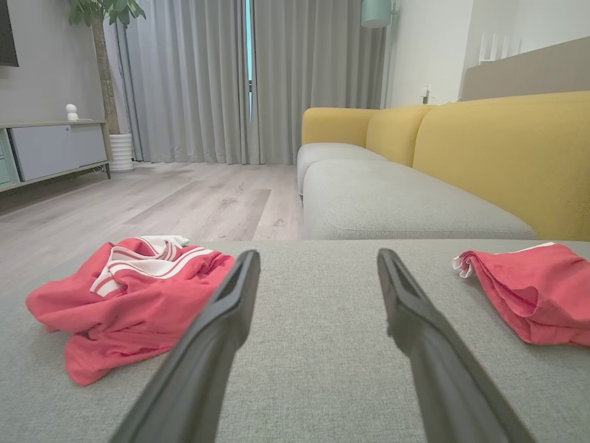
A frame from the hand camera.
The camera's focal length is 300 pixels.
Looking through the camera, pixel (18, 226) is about 1623mm away.
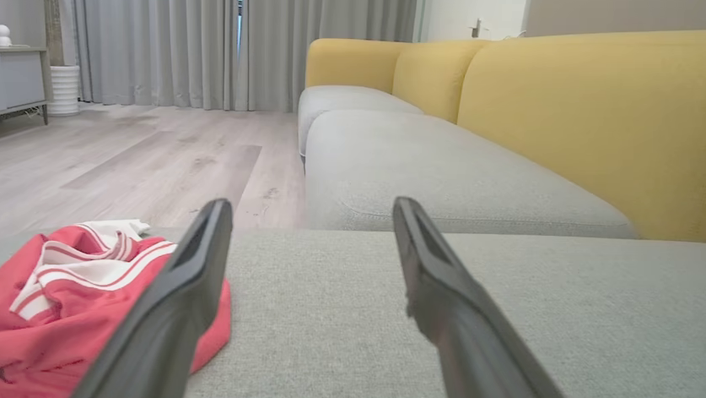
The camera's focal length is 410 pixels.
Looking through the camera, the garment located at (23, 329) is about 215mm away.
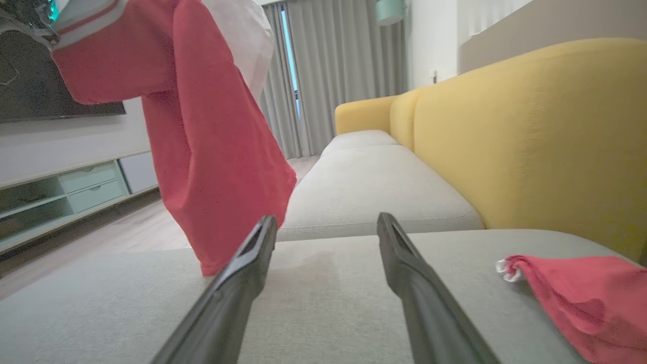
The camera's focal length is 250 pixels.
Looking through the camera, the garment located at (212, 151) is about 282mm away.
